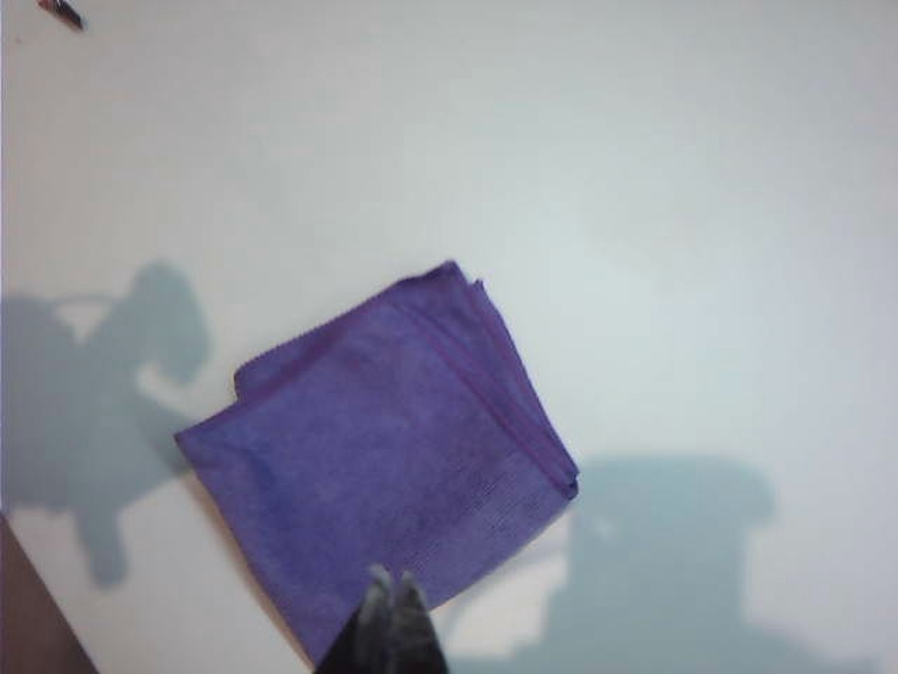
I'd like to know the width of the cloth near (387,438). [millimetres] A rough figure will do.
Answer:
161
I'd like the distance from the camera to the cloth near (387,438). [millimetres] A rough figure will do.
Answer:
328
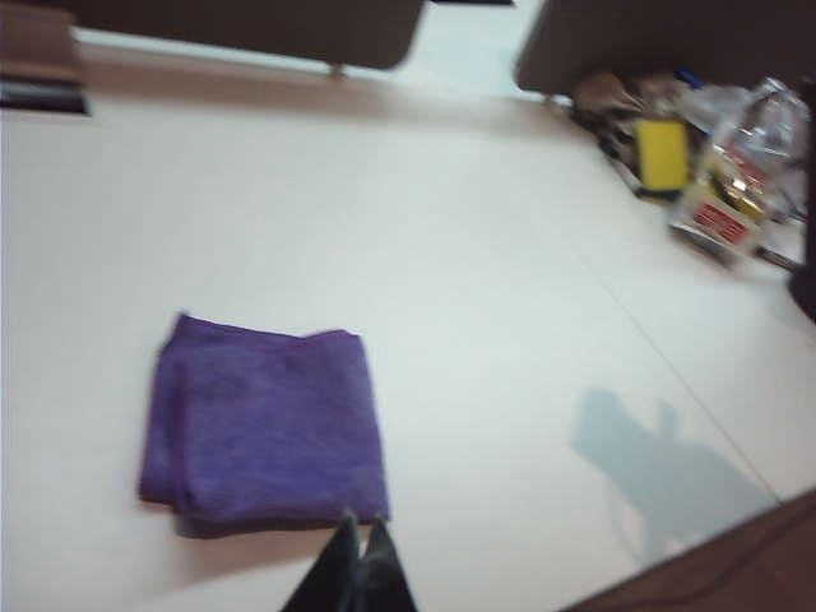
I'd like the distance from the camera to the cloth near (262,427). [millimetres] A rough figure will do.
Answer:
404
